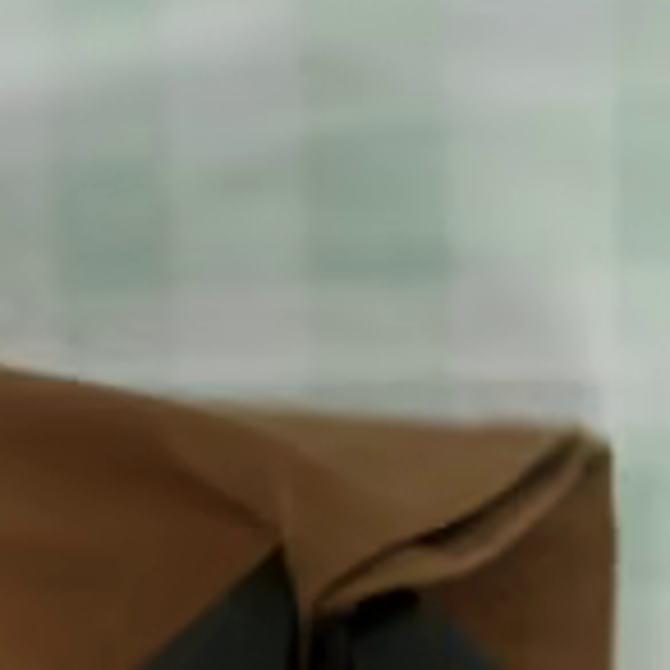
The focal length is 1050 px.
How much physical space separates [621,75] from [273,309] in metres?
0.104

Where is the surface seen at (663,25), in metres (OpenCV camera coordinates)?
(0.075, -0.071, 0.245)

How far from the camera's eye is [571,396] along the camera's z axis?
0.838 feet

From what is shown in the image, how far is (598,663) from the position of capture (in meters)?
0.248

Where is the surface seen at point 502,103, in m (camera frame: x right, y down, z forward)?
(0.040, -0.056, 0.255)

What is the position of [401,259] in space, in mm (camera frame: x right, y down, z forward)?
(17, -19, 267)

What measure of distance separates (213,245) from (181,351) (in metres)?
0.031

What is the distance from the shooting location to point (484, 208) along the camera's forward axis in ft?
0.849

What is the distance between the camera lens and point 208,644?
143 millimetres

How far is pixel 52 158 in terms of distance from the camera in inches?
11.81

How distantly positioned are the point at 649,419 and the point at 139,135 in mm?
153

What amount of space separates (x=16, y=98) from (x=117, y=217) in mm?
47

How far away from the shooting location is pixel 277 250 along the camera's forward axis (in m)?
0.279

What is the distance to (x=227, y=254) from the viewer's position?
284 mm

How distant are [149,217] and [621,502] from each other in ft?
0.478

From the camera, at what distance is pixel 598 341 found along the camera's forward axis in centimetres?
25.2

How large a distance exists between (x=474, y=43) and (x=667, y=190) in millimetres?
58

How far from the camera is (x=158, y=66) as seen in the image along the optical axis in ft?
0.938
